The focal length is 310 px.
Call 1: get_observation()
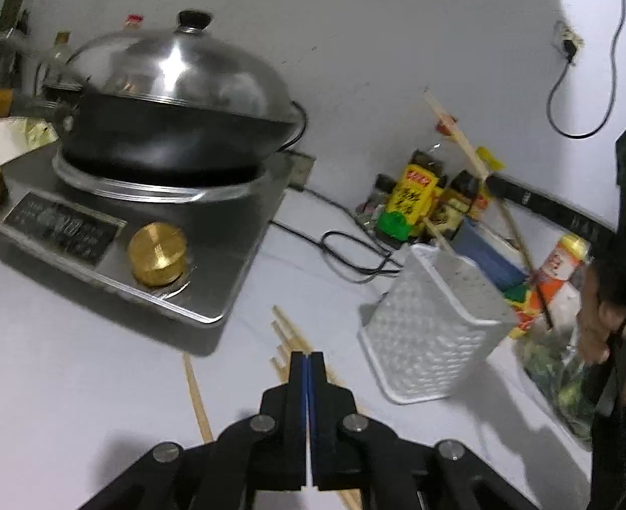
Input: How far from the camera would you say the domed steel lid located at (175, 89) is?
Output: roughly 21.2 centimeters
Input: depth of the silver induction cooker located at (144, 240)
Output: roughly 18.0 centimeters
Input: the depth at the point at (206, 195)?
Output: roughly 27.6 centimeters
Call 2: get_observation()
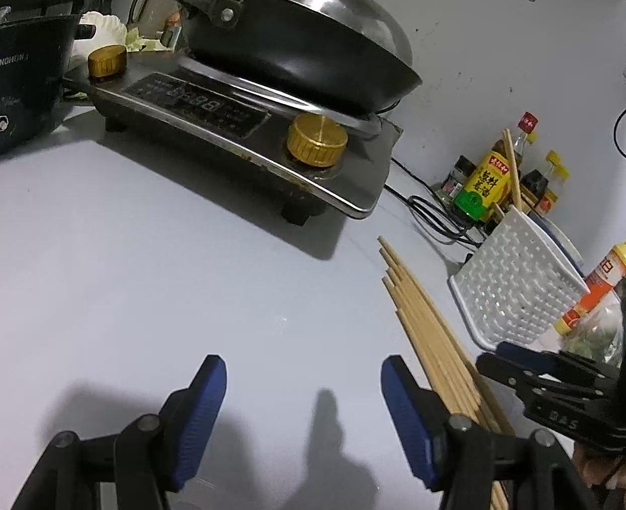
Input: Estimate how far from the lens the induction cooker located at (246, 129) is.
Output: roughly 21.1 centimeters
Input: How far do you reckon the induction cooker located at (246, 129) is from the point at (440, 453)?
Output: roughly 22.2 centimeters
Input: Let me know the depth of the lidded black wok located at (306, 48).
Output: roughly 22.2 centimeters
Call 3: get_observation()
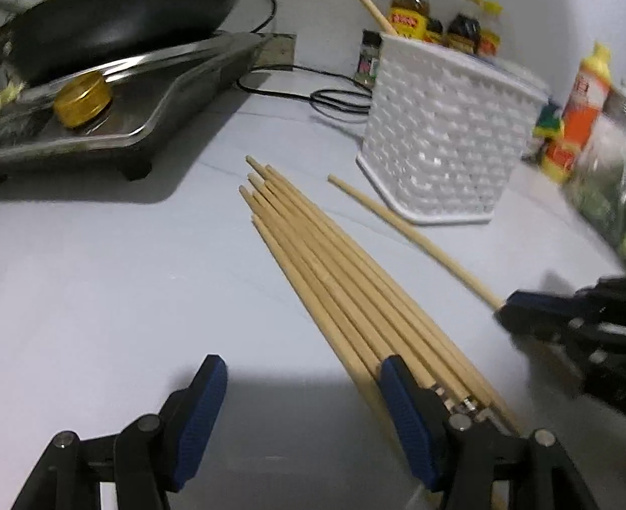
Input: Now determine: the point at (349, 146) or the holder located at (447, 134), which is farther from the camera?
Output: the point at (349, 146)
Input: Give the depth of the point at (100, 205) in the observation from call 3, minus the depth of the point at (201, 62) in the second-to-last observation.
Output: -6.3 centimeters
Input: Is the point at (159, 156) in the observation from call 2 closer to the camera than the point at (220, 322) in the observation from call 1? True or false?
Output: false
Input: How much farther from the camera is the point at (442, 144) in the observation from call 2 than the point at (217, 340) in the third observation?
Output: 46.2 centimeters
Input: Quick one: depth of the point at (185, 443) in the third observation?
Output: roughly 6.6 centimeters
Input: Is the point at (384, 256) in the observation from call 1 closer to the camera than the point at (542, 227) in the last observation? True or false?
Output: false
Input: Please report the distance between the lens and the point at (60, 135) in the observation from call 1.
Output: roughly 19.5 centimeters
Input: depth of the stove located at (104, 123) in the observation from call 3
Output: roughly 14.5 centimeters
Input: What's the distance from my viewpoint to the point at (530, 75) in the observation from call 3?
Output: roughly 28.6 centimeters
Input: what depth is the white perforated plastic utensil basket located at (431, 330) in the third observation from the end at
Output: roughly 23.1 centimeters
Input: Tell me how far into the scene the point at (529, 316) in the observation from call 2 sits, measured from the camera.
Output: roughly 23.6 centimeters
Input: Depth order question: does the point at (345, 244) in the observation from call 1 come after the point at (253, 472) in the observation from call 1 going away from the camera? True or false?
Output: true
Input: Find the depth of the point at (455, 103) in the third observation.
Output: roughly 14.4 centimeters
